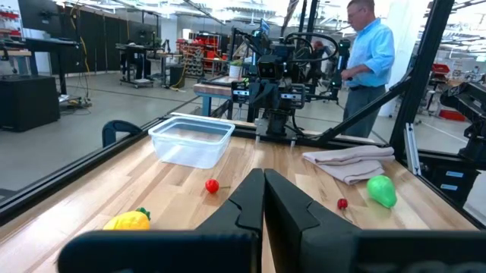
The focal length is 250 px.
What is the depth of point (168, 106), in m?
4.659
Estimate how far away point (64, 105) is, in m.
4.026
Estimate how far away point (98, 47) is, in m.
4.972
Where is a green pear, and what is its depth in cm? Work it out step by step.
Position in the image: (380, 186)
Opposite edges: (371, 197), (393, 186)
Size in the image = √((393 − 371)² + (197 − 186)²) = 25 px
Actual size ≈ 4.5 cm
Depth = focal length × actual size ÷ size in the image = 250 × 4.5 ÷ 25 = 45.0 cm
